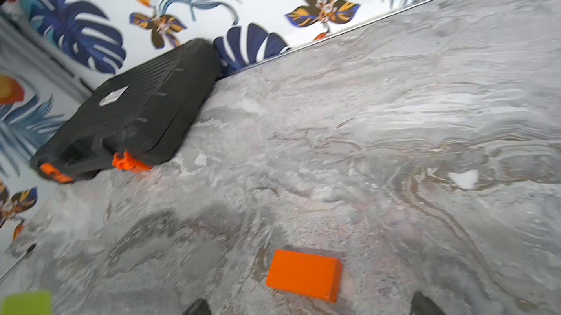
Query: Tell me how long the orange block is, end to end.
1: 1.2 centimetres 2: 6.2 centimetres 3: 2.1 centimetres 4: 3.6 centimetres
Result: 2
Query: Camera distance of the orange block?
1: 99.1 centimetres 2: 45.8 centimetres 3: 21.1 centimetres 4: 214.8 centimetres
Result: 3
